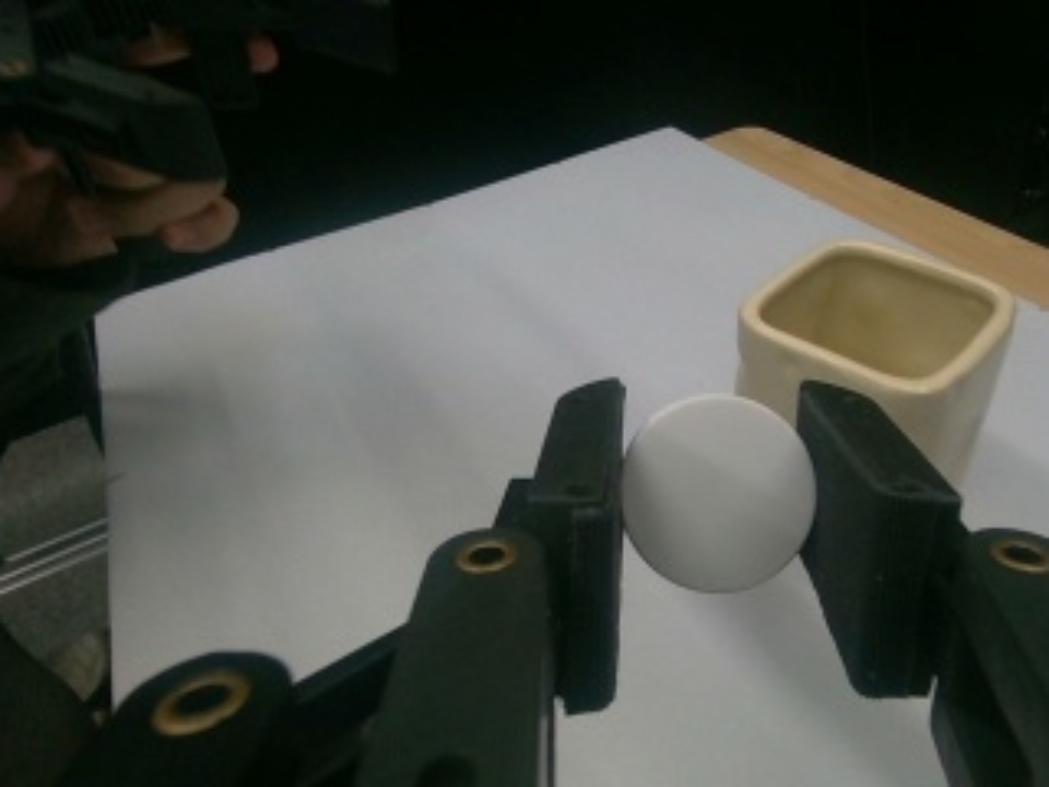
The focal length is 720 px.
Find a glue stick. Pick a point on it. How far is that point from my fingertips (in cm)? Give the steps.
Where the fingertips would meet: pixel (688, 434), depth ~ 11.2 cm
Glue stick: pixel (719, 490), depth ~ 8.8 cm
Forward = object depth - fingertip depth = 8.8 - 11.2 = -2.4 cm
Right of the fingertips ~ 0.2 cm
Down from the fingertips ~ 0.5 cm
Straight-line distance = sqrt(forward**2 + right**2 + down**2) = sqrt((-2.4)**2 + 0.2**2 + 0.5**2) = 2.5 cm
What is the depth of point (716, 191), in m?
0.589
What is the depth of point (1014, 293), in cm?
47.9
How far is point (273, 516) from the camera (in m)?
0.338
